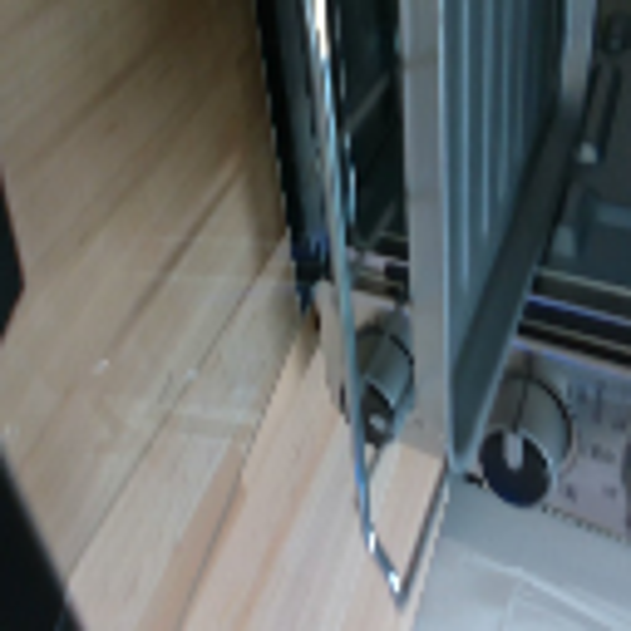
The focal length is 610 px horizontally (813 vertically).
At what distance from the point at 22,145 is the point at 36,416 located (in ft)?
0.179

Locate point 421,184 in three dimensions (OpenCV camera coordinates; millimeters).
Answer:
(23, -22, 136)

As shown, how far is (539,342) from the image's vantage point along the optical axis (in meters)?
0.244

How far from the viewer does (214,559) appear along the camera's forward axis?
26.2 centimetres

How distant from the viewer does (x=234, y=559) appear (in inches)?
10.96

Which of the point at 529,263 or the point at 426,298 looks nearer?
the point at 426,298

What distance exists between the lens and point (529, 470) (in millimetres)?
243

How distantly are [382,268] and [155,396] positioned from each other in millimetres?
109

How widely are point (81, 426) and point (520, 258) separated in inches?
6.30

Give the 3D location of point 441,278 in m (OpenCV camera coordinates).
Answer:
(0.029, -0.006, 0.144)

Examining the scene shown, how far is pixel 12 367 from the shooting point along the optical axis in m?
0.158

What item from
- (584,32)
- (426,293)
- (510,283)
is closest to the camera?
(426,293)

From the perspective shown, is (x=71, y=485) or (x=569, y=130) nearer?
(x=71, y=485)

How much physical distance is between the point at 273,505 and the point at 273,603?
0.044 meters

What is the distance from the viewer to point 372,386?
0.887ft

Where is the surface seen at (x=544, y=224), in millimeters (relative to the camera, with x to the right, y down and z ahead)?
(92, -27, 247)

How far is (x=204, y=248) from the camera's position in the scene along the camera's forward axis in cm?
22.6

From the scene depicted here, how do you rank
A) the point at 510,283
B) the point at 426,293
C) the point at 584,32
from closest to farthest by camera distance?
the point at 426,293
the point at 510,283
the point at 584,32

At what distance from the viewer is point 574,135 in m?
0.285

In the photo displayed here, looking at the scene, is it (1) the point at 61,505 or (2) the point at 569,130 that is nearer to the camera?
(1) the point at 61,505

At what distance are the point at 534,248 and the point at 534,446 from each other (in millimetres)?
57

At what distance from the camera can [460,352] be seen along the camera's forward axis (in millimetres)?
201

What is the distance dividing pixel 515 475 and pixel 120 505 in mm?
151
